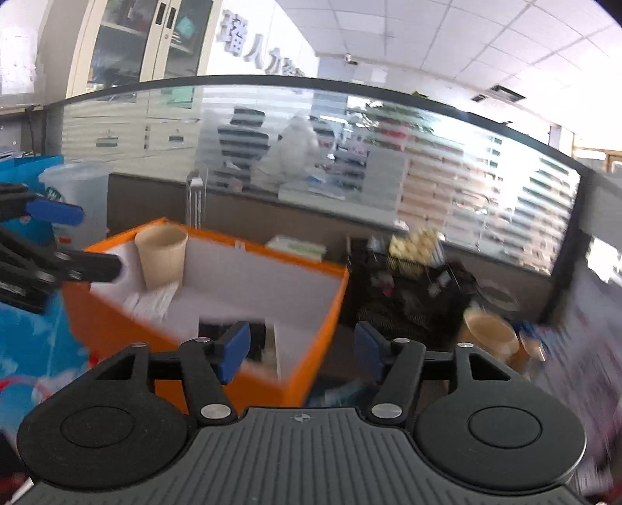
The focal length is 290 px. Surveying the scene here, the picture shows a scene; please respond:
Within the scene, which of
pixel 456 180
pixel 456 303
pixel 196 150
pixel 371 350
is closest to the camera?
pixel 371 350

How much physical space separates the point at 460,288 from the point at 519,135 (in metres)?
0.271

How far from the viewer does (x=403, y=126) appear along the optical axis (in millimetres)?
393

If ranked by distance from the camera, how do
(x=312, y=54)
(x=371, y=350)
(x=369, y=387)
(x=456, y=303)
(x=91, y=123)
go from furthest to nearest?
(x=312, y=54), (x=91, y=123), (x=456, y=303), (x=369, y=387), (x=371, y=350)

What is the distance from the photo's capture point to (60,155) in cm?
45.8

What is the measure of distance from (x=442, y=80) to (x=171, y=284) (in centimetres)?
518.3

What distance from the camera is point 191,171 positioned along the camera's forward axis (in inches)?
19.46

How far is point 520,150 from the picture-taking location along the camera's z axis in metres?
0.341

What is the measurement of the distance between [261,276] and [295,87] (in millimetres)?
308

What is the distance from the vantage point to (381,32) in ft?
8.758

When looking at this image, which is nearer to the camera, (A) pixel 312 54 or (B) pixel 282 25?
(B) pixel 282 25

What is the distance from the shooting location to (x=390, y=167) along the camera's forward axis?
421 millimetres

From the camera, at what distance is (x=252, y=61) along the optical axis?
2.333 metres

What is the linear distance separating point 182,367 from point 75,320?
28.2 centimetres

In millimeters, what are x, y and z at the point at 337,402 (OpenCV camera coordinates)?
(39, 151, 275)

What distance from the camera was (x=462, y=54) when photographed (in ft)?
8.411

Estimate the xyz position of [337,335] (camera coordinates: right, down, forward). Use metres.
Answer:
(0.052, 0.107, 0.389)

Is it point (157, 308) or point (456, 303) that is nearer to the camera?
point (157, 308)

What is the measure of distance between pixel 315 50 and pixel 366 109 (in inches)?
181.27

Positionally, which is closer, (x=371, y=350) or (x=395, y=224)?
(x=371, y=350)

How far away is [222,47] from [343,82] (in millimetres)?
2102

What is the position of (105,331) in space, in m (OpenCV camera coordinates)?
(-0.181, 0.068, 0.220)

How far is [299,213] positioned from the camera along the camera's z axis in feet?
1.579
